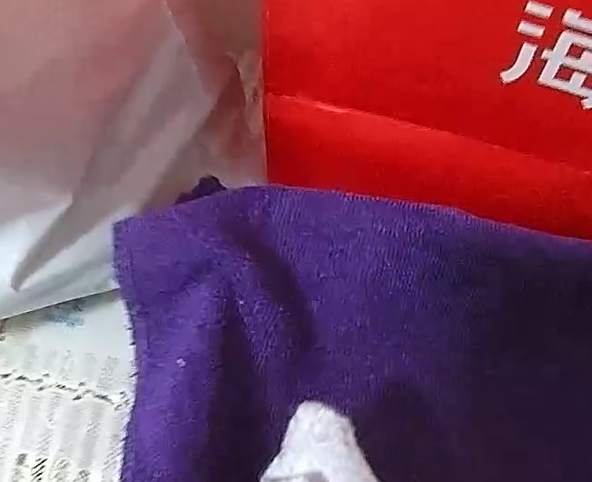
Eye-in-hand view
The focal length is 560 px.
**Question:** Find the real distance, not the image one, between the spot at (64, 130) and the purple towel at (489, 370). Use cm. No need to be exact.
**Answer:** 14

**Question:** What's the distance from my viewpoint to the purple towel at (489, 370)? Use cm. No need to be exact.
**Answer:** 16

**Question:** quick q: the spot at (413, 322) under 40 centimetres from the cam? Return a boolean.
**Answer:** true

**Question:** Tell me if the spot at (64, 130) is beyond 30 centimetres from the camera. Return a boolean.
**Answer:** false

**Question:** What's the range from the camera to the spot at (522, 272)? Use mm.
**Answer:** 156

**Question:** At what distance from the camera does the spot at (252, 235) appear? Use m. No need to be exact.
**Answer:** 0.15

